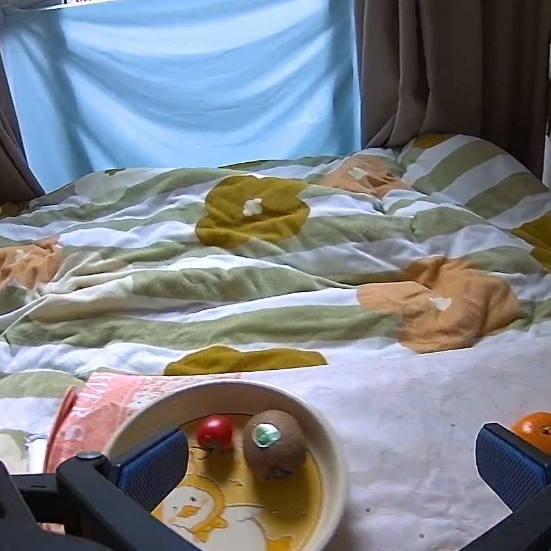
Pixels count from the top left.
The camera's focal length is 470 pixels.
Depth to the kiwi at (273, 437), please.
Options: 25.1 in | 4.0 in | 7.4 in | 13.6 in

13.6 in

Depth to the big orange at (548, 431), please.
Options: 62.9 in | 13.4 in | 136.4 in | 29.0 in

13.4 in

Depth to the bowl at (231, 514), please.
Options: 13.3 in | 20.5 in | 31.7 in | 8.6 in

13.3 in

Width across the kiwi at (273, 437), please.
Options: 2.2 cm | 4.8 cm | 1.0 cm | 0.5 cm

4.8 cm

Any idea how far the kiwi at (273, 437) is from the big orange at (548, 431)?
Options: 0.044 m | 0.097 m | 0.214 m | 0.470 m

0.214 m

